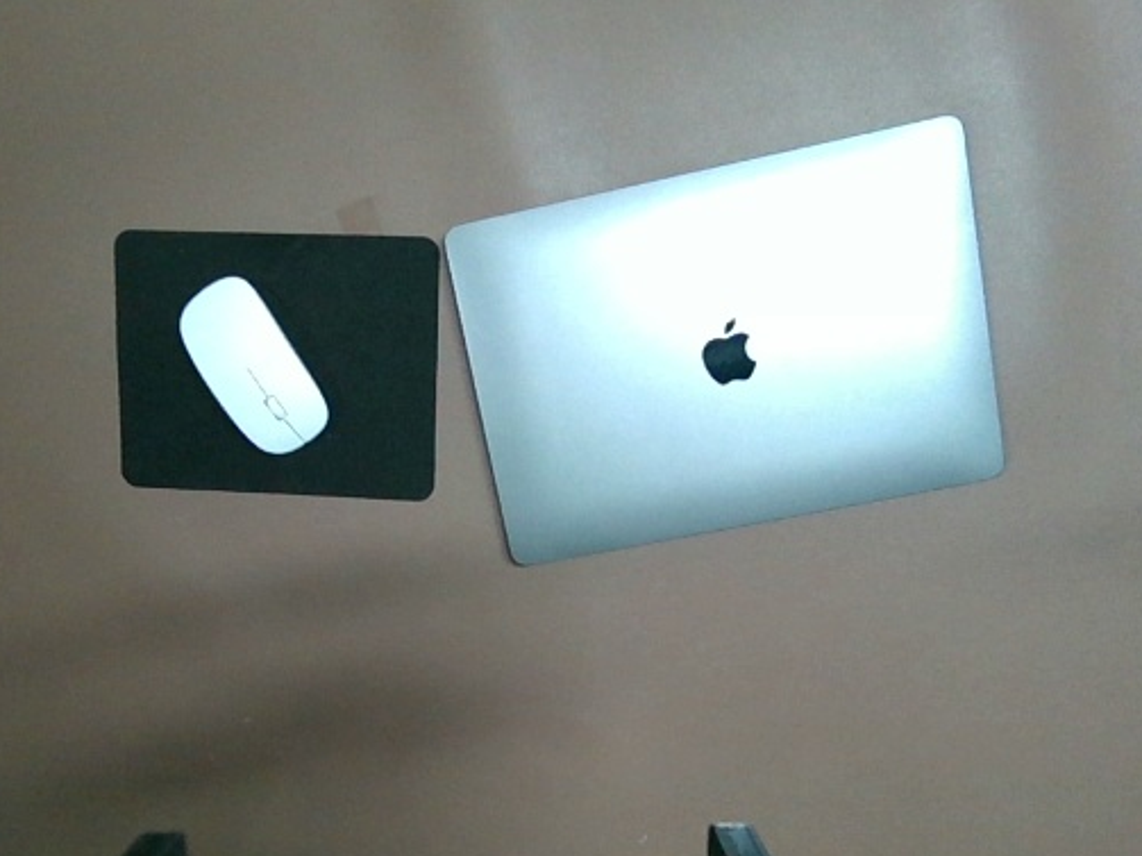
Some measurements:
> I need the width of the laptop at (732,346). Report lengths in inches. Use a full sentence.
The width of the laptop at (732,346) is 8.2 inches.
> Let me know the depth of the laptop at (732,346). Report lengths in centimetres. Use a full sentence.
The distance from the camera to the laptop at (732,346) is 52.5 centimetres.
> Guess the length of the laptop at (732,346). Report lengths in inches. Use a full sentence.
Measured along its longest side, the laptop at (732,346) is about 11.9 inches.
